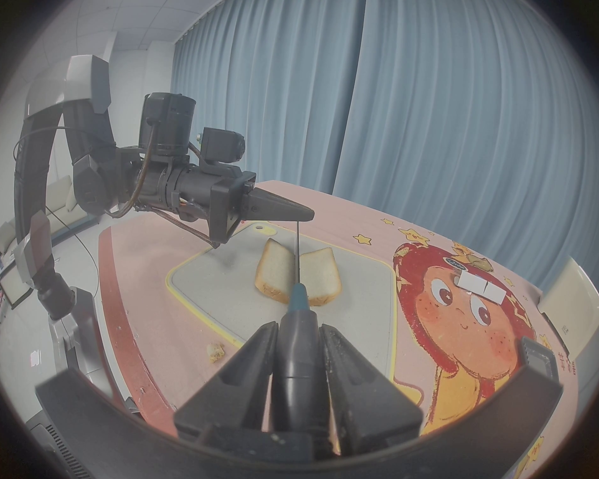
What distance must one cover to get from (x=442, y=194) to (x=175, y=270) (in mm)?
1067

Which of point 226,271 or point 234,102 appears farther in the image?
point 234,102

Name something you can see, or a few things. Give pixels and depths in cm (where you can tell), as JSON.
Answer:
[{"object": "knife", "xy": [299, 314]}, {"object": "grey rubbery cutting mat", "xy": [212, 282], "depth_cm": 16.9}, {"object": "small brown crumb", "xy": [214, 352], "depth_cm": 10.8}]

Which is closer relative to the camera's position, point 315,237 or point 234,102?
point 315,237

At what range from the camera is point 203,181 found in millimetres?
134

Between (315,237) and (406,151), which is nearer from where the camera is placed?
(315,237)

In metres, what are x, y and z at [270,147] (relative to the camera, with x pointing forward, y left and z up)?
(1.187, 0.231, 0.723)

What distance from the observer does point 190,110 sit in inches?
4.59

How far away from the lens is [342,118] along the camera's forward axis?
0.797 m

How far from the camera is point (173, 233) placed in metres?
0.241

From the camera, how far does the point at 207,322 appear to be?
0.129 m

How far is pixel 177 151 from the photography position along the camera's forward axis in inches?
4.97

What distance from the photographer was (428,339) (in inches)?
5.15

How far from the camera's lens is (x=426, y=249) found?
0.297 m

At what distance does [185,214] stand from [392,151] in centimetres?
98.6

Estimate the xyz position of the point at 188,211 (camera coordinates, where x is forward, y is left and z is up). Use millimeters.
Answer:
(143, 110, 27)

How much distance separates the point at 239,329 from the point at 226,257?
0.347 ft
